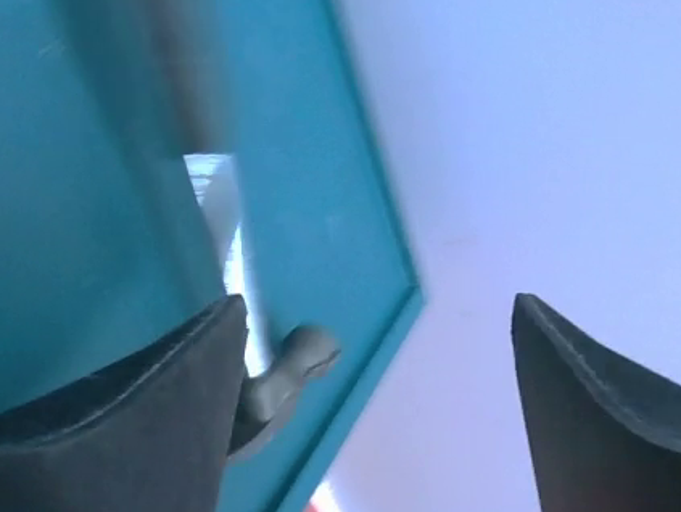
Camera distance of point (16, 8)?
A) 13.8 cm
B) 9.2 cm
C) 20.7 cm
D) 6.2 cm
A

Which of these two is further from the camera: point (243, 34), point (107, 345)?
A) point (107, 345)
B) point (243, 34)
B

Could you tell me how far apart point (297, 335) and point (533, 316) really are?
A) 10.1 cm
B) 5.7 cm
A

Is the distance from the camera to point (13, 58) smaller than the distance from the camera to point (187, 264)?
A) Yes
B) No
A

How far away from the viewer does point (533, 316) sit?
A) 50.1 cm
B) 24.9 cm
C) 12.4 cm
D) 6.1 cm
C

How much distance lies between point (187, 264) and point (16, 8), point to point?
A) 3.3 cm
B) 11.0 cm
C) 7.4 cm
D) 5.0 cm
C

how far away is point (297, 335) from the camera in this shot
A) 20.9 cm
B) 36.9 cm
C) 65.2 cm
A

